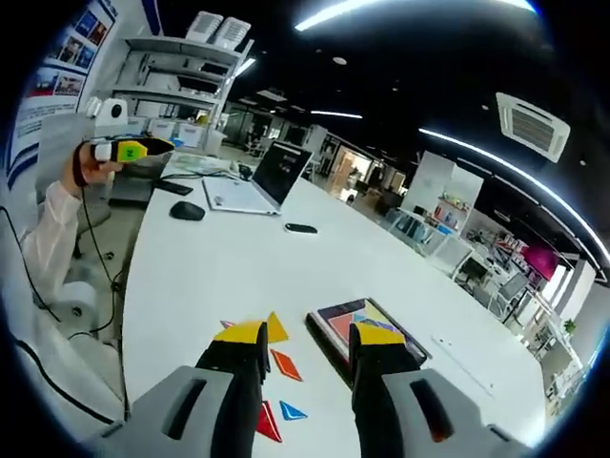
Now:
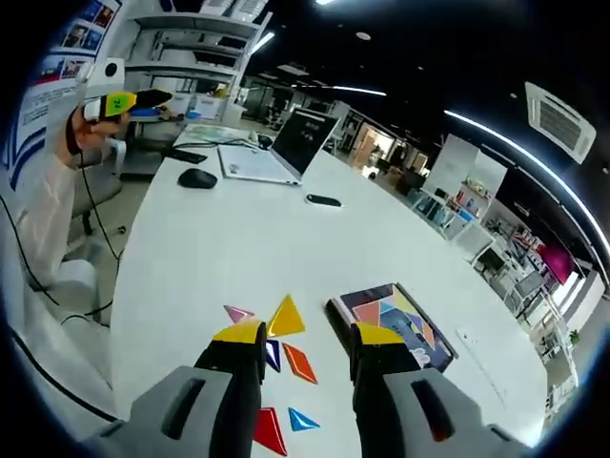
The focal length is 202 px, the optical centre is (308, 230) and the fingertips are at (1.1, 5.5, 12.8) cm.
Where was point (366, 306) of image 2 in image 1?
[340, 318]
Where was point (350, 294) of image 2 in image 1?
[326, 308]
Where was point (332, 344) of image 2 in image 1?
[313, 350]
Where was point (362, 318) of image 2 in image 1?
[337, 327]
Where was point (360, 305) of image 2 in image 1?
[335, 317]
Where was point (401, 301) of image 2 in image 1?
[373, 312]
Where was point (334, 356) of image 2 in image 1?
[316, 359]
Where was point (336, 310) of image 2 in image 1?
[315, 322]
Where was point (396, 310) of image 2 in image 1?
[368, 320]
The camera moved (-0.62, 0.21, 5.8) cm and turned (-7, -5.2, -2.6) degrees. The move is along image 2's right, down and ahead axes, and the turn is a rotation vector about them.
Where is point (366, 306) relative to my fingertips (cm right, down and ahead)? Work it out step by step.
Same point in image 1: (340, 318)
Lens distortion: too large to triangulate
Depth ≈ 27.9 cm
Right of the camera ≈ 8.7 cm
Down from the camera ≈ 11.5 cm
Offset = (right, down, depth) - fingertips = (8.7, 11.5, 27.9) - (1.1, 5.5, 12.8) = (7.6, 6.0, 15.1) cm
Between the fingers? no
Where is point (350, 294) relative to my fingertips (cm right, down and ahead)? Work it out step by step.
Same point in image 1: (326, 308)
Lens distortion: too large to triangulate
Depth ≈ 29.1 cm
Right of the camera ≈ 6.3 cm
Down from the camera ≈ 9.7 cm
Offset = (right, down, depth) - fingertips = (6.3, 9.7, 29.1) - (1.1, 5.5, 12.8) = (5.2, 4.2, 16.3) cm
Between the fingers? no
